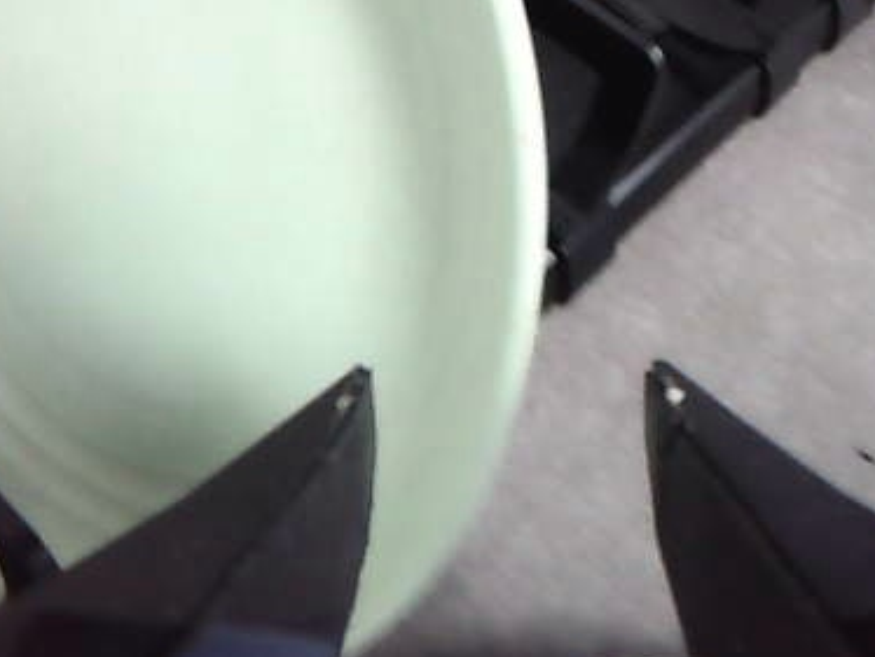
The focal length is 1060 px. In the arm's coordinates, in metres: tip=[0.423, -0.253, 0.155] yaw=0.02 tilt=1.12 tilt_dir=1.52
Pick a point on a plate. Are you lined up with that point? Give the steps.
Plate: at (148, 92)
Going straight down, the gripper lands at: (489, 490)
Offset right in the image ≈ -0.064 m
Offset up in the image ≈ 0.078 m
Image right, in the arm's axes = (cos(yaw), sin(yaw)) = (cos(0.02), sin(0.02)) = (1.000, 0.020)
Image up, in the arm's axes = (-sin(yaw), cos(yaw)) = (-0.020, 1.000)
Move = offset right * image right + offset up * image up = -0.064 * (1.000, 0.020) + 0.078 * (-0.020, 1.000) = (-0.066, 0.077) m
Goal = tip + move = (0.423, -0.253) + (-0.066, 0.077) = (0.357, -0.176) m
Distance to move = sqrt((-0.066)^2 + 0.077^2) = 0.101 m
Lined up (within 0.02 m)? 0.101 >= 0.02, so no
